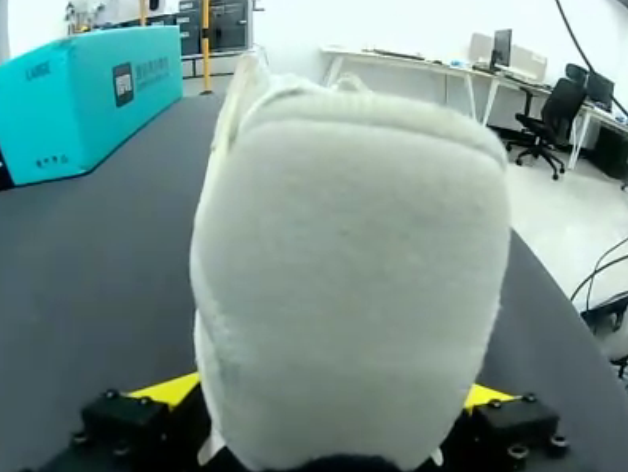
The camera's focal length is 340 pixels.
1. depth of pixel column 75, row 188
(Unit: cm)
28.1 centimeters
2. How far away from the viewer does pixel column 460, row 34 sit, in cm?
259.0 centimeters
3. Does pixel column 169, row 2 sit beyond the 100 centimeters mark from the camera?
Yep
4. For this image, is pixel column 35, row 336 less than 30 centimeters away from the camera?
Yep
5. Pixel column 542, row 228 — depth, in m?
1.699 meters
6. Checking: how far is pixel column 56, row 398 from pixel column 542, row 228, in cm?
220.0 centimeters
